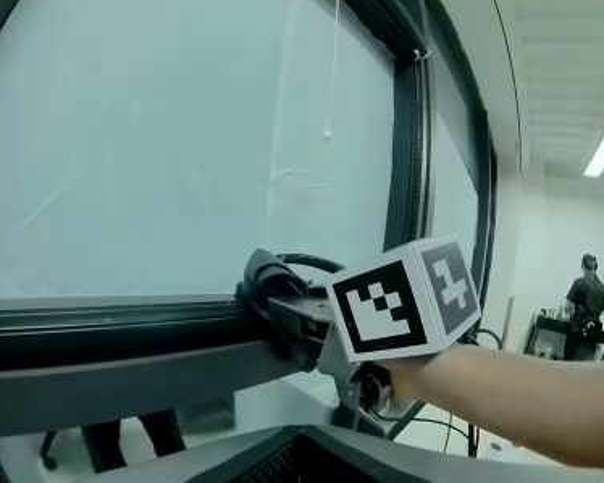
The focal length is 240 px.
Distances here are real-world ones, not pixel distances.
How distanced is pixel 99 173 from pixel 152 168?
6.1cm

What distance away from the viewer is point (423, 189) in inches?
24.07

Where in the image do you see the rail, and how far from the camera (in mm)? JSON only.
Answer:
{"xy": [73, 364], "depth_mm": 135}

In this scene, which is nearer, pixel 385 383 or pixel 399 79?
pixel 385 383

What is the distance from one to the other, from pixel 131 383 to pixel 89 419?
0.177 ft

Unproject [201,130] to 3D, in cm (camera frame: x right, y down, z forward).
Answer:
(-12.8, -15.1, 30.3)

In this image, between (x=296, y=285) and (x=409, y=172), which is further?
(x=409, y=172)

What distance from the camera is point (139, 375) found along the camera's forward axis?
0.17 meters

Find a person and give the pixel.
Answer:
(587, 291)

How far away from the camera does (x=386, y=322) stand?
0.464 feet

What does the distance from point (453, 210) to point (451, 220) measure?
6.1 centimetres

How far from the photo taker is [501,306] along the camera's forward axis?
213.6cm

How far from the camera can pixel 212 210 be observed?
0.32 meters

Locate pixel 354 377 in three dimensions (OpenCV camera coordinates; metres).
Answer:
(0.046, 0.113, 0.183)

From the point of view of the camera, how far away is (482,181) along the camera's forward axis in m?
1.91

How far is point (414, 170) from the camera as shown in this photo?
0.61 metres

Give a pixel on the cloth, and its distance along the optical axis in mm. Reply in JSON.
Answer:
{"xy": [273, 285], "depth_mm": 257}

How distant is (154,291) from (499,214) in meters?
3.05

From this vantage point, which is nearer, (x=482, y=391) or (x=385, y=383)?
(x=482, y=391)

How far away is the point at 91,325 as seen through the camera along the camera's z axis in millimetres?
152
